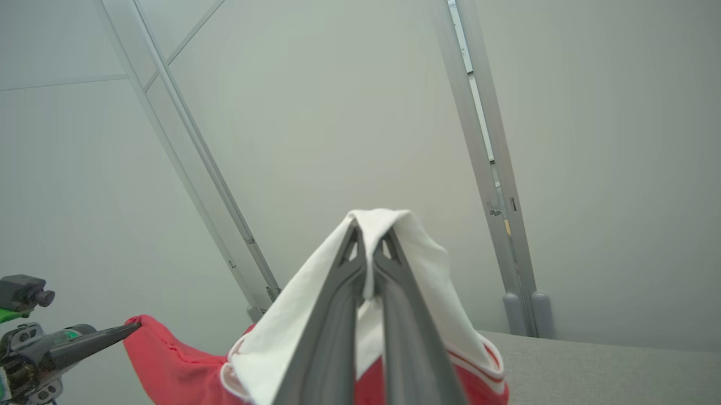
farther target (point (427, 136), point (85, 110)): Point (85, 110).
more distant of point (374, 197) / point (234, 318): Point (234, 318).
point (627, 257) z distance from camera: 55.5 cm.
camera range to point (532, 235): 64.2 cm.
